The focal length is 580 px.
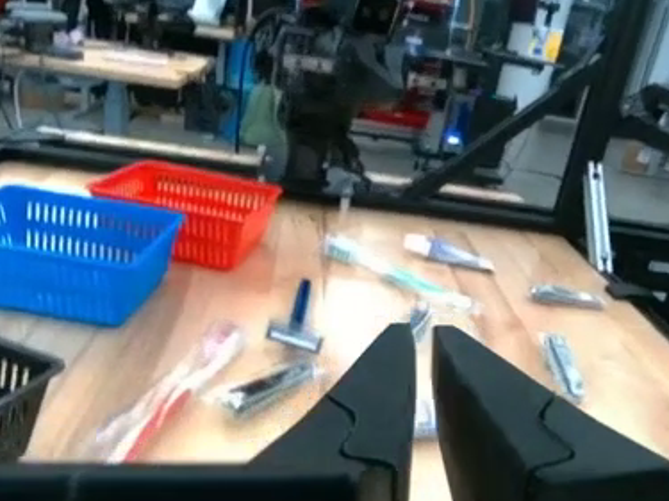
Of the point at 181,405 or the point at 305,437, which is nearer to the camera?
the point at 305,437

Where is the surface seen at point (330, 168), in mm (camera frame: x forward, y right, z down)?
(778, -3, -110)

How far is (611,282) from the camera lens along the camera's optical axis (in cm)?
64.1

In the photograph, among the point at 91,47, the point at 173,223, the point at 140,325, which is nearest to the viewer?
the point at 140,325

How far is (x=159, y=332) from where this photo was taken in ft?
1.405

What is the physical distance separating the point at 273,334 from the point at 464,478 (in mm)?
342

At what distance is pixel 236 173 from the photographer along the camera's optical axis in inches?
31.10

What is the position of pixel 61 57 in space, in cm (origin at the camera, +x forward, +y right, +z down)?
(193.7, -88.6, -62.8)

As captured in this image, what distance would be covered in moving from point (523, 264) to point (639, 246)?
235 mm

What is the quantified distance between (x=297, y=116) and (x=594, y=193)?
391 millimetres

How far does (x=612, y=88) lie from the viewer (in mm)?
696

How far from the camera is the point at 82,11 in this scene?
117.41 inches

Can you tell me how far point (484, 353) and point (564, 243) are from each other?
28.44 inches

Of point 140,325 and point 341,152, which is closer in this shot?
point 140,325

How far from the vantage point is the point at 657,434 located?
0.393 meters

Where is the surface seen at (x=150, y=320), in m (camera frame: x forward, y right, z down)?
(0.442, -0.137, 0.052)

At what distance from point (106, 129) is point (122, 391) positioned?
2.191 metres

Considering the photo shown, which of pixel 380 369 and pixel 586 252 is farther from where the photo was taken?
pixel 586 252

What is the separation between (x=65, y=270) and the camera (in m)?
0.404

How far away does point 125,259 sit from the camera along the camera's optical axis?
510 millimetres

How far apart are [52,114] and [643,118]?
3265 millimetres

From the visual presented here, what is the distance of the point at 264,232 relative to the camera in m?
0.634

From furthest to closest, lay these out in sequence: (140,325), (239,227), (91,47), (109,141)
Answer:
(91,47) → (109,141) → (239,227) → (140,325)
